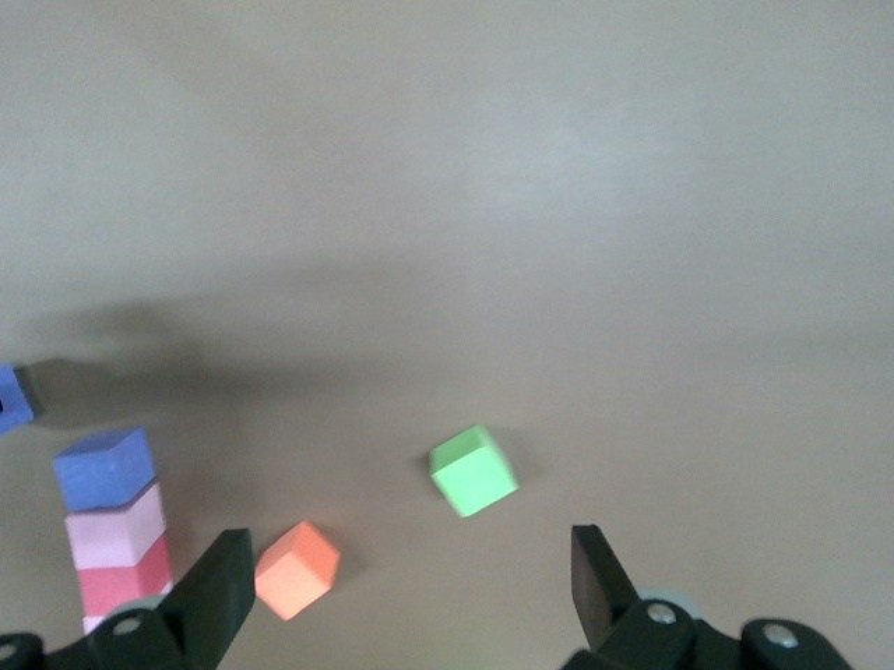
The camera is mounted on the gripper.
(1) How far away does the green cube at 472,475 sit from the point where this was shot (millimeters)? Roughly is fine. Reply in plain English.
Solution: Seen from the camera, the green cube at 472,475 lies at a depth of 536 millimetres.
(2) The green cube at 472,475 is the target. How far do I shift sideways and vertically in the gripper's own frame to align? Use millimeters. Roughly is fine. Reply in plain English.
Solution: To line the gripper up with the green cube at 472,475 in its own frame, it should move 37 millimetres right and 120 millimetres down.
